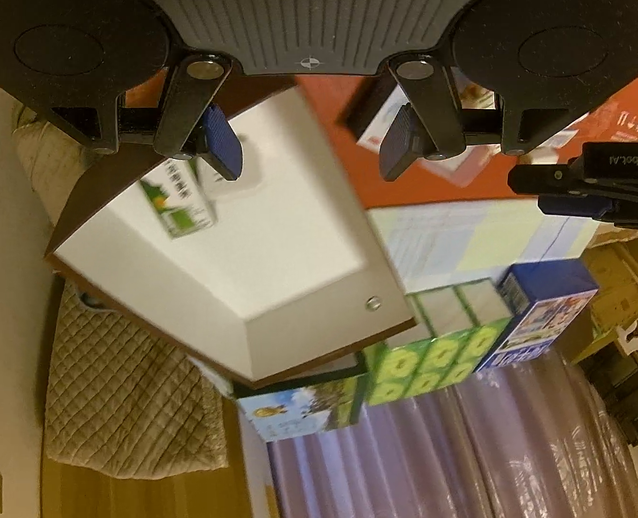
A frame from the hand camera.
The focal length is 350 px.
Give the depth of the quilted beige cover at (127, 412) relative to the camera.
about 0.597 m
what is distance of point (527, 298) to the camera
about 0.559 m
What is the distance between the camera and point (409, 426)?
about 1.437 m
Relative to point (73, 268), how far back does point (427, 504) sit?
about 0.934 m
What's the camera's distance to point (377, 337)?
about 0.441 m
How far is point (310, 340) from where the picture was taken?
about 0.478 m
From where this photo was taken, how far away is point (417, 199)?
about 0.440 m
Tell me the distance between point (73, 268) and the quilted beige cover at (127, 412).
about 0.483 m
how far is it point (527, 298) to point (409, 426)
about 1.108 m
